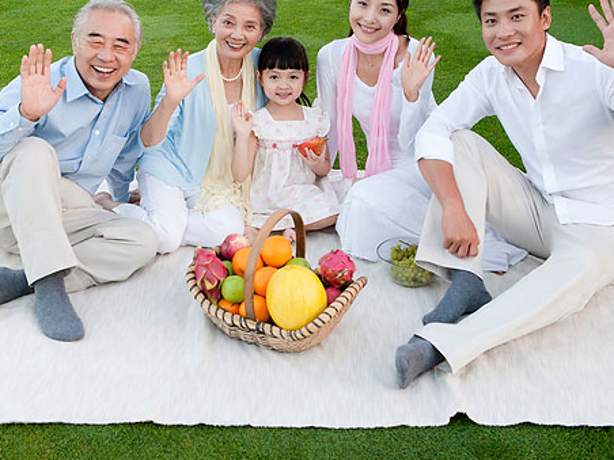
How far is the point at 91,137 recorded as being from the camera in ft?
12.0

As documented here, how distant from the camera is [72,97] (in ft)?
11.5

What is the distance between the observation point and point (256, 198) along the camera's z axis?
13.7ft

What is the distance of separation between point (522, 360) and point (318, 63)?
186 centimetres

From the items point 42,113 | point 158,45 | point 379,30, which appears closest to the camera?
point 42,113

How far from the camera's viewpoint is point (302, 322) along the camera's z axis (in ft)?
9.88

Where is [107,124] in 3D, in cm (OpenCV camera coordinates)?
(-89, -48, 369)

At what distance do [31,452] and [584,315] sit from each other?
2160mm

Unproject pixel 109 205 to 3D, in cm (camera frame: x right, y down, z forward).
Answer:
(-96, -12, 400)

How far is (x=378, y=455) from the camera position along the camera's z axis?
8.77 ft

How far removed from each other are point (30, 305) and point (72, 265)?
12.4 inches

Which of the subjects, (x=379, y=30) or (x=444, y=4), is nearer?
(x=379, y=30)

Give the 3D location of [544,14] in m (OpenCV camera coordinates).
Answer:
(0.94, -0.86, 3.35)

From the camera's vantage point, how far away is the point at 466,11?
8040 millimetres

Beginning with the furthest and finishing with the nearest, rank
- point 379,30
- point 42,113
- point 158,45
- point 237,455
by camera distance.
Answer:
point 158,45, point 379,30, point 42,113, point 237,455

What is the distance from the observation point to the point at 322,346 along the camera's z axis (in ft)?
10.5

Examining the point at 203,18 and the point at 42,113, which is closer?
the point at 42,113

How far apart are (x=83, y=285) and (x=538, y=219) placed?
192cm

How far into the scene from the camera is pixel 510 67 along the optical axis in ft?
11.4

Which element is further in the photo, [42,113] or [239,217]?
[239,217]

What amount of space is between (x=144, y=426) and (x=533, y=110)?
6.44 feet

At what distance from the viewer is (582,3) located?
8.38 m

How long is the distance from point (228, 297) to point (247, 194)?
1044 mm
